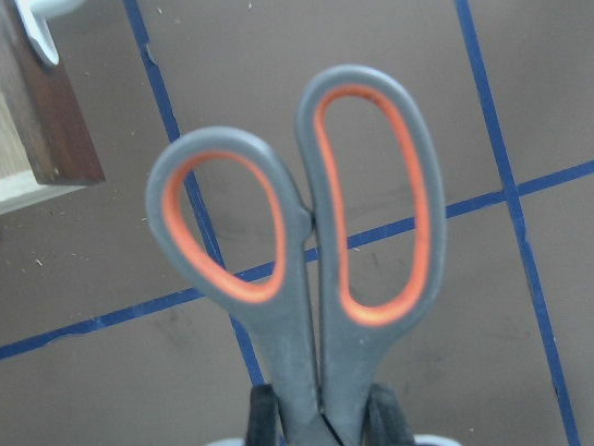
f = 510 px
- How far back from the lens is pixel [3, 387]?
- 39.2 centimeters
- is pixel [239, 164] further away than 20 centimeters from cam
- yes
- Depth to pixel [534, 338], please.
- 42.0 centimeters
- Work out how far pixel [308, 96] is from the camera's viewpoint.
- 13.7 centimeters
